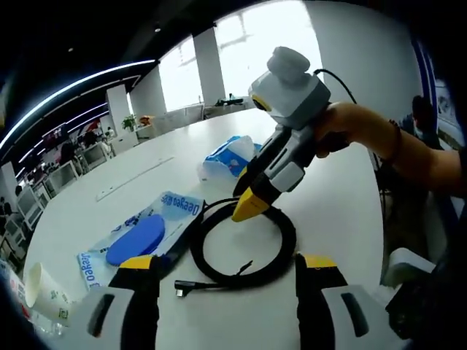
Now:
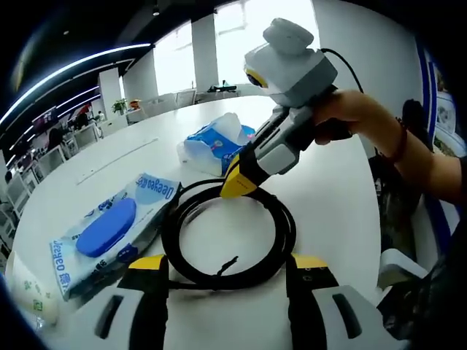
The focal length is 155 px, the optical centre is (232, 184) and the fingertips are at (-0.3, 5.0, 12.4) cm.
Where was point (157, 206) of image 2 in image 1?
[186, 222]
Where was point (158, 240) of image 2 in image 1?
[188, 251]
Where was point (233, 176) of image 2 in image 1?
[246, 198]
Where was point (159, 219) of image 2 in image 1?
[188, 233]
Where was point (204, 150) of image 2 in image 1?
[223, 169]
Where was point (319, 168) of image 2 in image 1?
[325, 177]
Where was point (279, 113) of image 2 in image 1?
[280, 131]
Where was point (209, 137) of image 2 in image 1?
[226, 157]
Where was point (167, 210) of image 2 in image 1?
[194, 225]
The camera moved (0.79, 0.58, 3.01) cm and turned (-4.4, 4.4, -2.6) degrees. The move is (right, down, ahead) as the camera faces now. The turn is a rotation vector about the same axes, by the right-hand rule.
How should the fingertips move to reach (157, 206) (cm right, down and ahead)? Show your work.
Match in image 1: (186, 222)
Lens distortion: too large to triangulate
Depth ≈ 16.3 cm
Right of the camera ≈ -8.6 cm
Down from the camera ≈ 2.6 cm
From the fingertips = (right, down, depth) − fingertips = (-8.6, 2.6, 16.3) − (-0.3, 5.0, 12.4) = (-8.3, -2.4, 3.9) cm
Between the fingers? no
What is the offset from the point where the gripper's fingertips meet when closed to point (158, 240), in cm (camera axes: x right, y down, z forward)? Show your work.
Match in image 1: (188, 251)
Lens distortion: too large to triangulate
Depth ≈ 14.8 cm
Right of the camera ≈ -8.1 cm
Down from the camera ≈ 6.1 cm
From the fingertips = (right, down, depth) − fingertips = (-8.1, 6.1, 14.8) − (-0.3, 5.0, 12.4) = (-7.8, 1.1, 2.4) cm
Between the fingers? no
